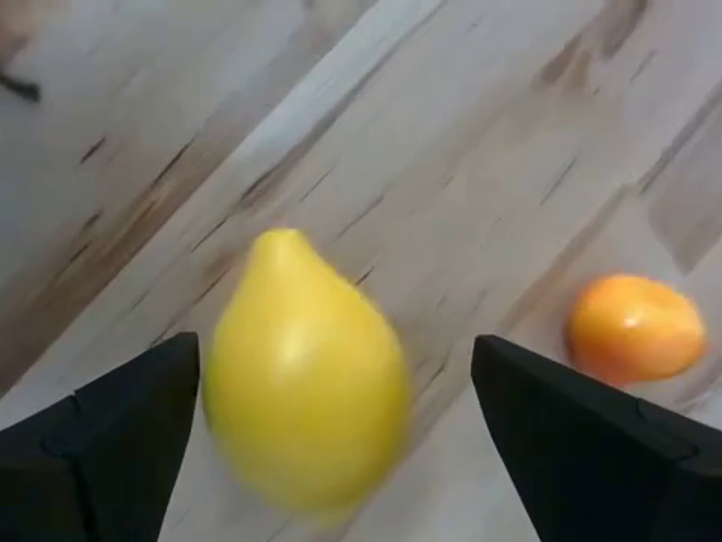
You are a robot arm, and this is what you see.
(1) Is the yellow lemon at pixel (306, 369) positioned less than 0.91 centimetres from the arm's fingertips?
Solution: No
